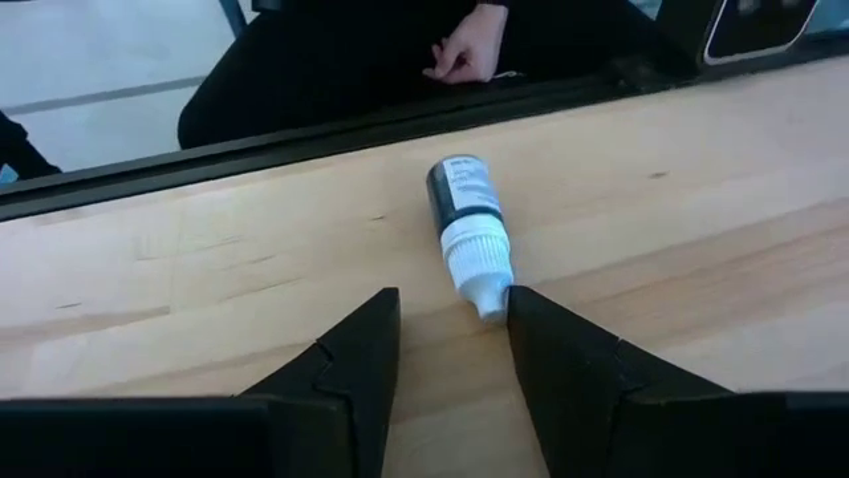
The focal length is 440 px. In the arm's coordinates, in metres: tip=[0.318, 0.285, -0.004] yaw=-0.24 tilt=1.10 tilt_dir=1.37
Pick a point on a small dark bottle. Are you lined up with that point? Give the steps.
Small dark bottle: at (466, 233)
Going straight down, the gripper lands at: (464, 312)
Gap right in the image ≈ 0.001 m
Gap up in the image ≈ 0.016 m
Image right, in the arm's axes = (cos(yaw), sin(yaw)) = (cos(-0.24), sin(-0.24)) = (0.971, -0.238)
Image up, in the arm's axes = (-sin(yaw), cos(yaw)) = (0.238, 0.971)
Move = gap right × image right + gap up × image up = 0.001 × (0.971, -0.238) + 0.016 × (0.238, 0.971) = (0.005, 0.015) m
New position = tip + move = (0.318, 0.285) + (0.005, 0.015) = (0.323, 0.300) m
Distance to move = √(0.005² + 0.015²) = 0.016 m
Lined up (within 0.02 m)? 0.016 < 0.02, so yes
